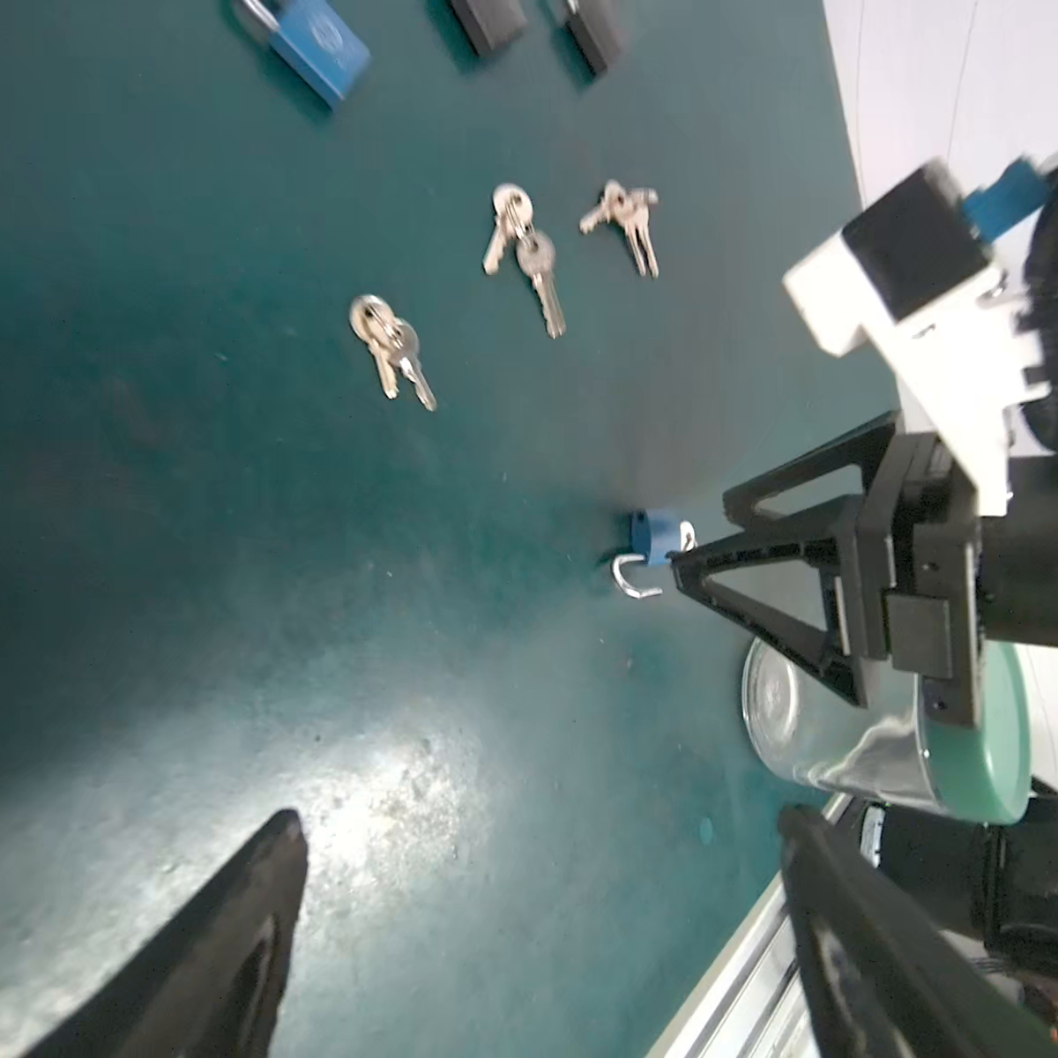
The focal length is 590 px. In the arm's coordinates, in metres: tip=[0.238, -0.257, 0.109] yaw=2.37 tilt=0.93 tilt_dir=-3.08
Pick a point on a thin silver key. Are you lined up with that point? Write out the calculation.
Thin silver key: pixel (536, 255)
Spot straight below the gripper: (289, 747)
Gap right in the image: about 0.089 m
Gap up in the image: about 0.175 m
Image right, in the arm's axes = (cos(yaw), sin(yaw)) = (cos(2.37), sin(2.37)) = (-0.717, 0.697)
Image up, in the arm's axes = (-sin(yaw), cos(yaw)) = (-0.697, -0.717)
Move = gap right * image right + gap up * image up = 0.089 * (-0.717, 0.697) + 0.175 * (-0.697, -0.717) = (-0.186, -0.063) m
New position = tip + move = (0.238, -0.257) + (-0.186, -0.063) = (0.052, -0.320) m
Length of the move = sqrt((-0.186)^2 + (-0.063)^2) = 0.196 m
Lined up (within 0.02 m)? 0.196 >= 0.02, so no
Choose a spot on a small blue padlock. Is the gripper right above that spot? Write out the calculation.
Small blue padlock: pixel (307, 34)
Spot straight below the gripper: (289, 747)
Gap right in the image: about -0.012 m (measured parallel to the ground, though from here the point appears right of the landing spot)
Gap up in the image: about 0.202 m
Image right, in the arm's axes = (cos(yaw), sin(yaw)) = (cos(2.37), sin(2.37)) = (-0.717, 0.697)
Image up, in the arm's axes = (-sin(yaw), cos(yaw)) = (-0.697, -0.717)
Move = gap right * image right + gap up * image up = -0.012 * (-0.717, 0.697) + 0.202 * (-0.697, -0.717) = (-0.132, -0.153) m
New position = tip + move = (0.238, -0.257) + (-0.132, -0.153) = (0.106, -0.410) m
Length of the move = sqrt((-0.132)^2 + (-0.153)^2) = 0.202 m
Lined up (within 0.02 m)? 0.202 >= 0.02, so no
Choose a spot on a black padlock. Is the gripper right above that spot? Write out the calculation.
Black padlock: pixel (589, 38)
Spot straight below the gripper: (289, 747)
Gap right in the image: about 0.118 m
Gap up in the image: about 0.289 m
Image right, in the arm's axes = (cos(yaw), sin(yaw)) = (cos(2.37), sin(2.37)) = (-0.717, 0.697)
Image up, in the arm's axes = (-sin(yaw), cos(yaw)) = (-0.697, -0.717)
Move = gap right * image right + gap up * image up = 0.118 * (-0.717, 0.697) + 0.289 * (-0.697, -0.717) = (-0.286, -0.125) m
New position = tip + move = (0.238, -0.257) + (-0.286, -0.125) = (-0.048, -0.382) m
Length of the move = sqrt((-0.286)^2 + (-0.125)^2) = 0.312 m
Lined up (within 0.02 m)? 0.312 >= 0.02, so no
